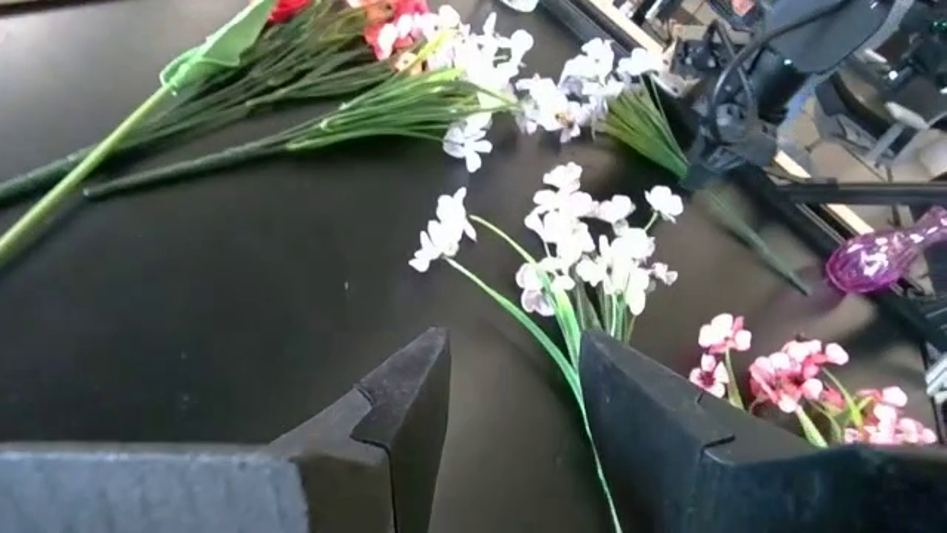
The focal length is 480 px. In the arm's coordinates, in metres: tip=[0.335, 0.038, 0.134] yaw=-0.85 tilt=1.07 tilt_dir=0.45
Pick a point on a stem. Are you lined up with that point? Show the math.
Stem: pixel (40, 212)
Where the gripper would land if lowered vertically: (361, 490)
Gap right in the picture: about -0.159 m
Gap up in the picture: about 0.095 m
Picture right, in the arm's axes = (cos(yaw), sin(yaw)) = (cos(-0.85), sin(-0.85)) = (0.660, -0.751)
Picture up, in the arm's axes = (-sin(yaw), cos(yaw)) = (0.751, 0.660)
Move = gap right * picture right + gap up * picture up = -0.159 * (0.660, -0.751) + 0.095 * (0.751, 0.660) = (-0.034, 0.182) m
Target = tip + move = (0.335, 0.038) + (-0.034, 0.182) = (0.301, 0.220) m
Length of the move = sqrt((-0.034)^2 + 0.182^2) = 0.185 m
Lined up (within 0.02 m)? 0.185 >= 0.02, so no
